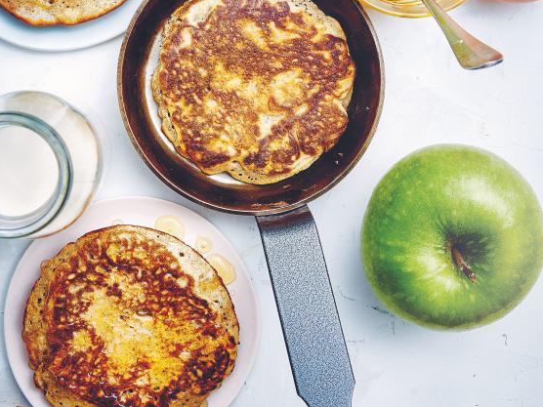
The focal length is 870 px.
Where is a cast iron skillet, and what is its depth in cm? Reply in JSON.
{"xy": [273, 198], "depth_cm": 40.1}
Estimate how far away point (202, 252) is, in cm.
41.1
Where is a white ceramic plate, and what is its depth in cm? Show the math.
Location: (189, 236)
Opposite edges: (20, 262), (248, 371)
Apparent span = sqrt((248 - 20)^2 + (371 - 262)^2) = 253 px
Real span: about 11.9 cm
Depth = focal length * real span / apparent span = 870 * 11.9 / 253 = 40.9 cm
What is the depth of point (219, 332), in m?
0.402
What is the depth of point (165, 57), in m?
0.399
